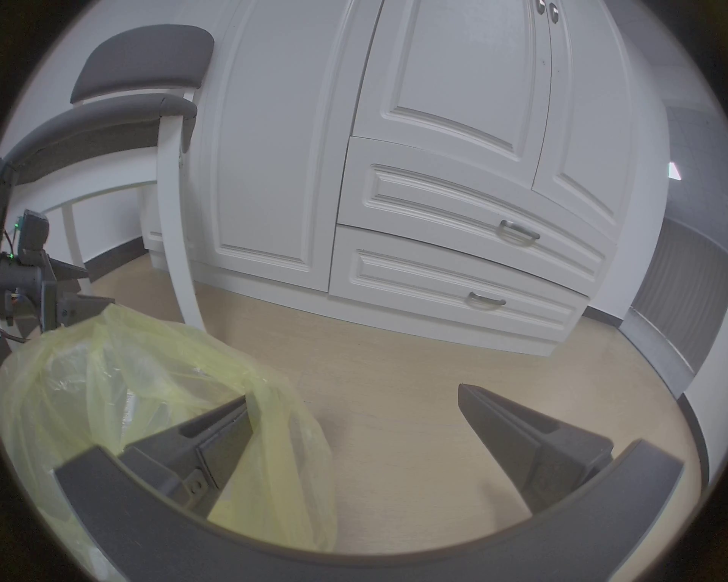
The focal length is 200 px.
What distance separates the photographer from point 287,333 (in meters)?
0.47

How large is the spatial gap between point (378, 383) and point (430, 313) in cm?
22.0

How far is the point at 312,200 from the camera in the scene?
39.3 centimetres

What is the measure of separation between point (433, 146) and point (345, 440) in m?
0.55

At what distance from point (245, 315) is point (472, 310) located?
1.987 feet

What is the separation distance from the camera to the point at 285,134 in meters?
0.33

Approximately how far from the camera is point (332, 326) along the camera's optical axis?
1.708 ft

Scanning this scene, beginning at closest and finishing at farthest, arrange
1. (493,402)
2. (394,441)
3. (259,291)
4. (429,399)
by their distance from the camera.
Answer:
(493,402)
(394,441)
(429,399)
(259,291)

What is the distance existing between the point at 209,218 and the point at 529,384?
1.00m

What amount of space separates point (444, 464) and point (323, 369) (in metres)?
0.29

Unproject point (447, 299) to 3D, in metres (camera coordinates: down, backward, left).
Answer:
(0.020, -0.469, -0.206)

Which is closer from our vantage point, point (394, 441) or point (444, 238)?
point (394, 441)

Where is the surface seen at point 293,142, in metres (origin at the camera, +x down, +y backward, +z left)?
(-0.311, -0.335, 0.148)

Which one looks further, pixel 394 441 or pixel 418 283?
pixel 418 283

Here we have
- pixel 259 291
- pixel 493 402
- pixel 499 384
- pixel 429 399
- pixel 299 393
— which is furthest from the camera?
pixel 259 291

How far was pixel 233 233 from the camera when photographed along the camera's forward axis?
450mm

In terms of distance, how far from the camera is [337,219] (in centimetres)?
40.5

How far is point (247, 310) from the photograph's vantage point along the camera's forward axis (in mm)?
503

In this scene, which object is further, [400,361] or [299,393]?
[400,361]

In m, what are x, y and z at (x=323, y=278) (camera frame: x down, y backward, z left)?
(-0.033, -0.481, 0.102)

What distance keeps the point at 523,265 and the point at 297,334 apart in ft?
1.90

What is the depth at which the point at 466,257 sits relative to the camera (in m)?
0.41

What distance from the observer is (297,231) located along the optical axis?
0.43 m
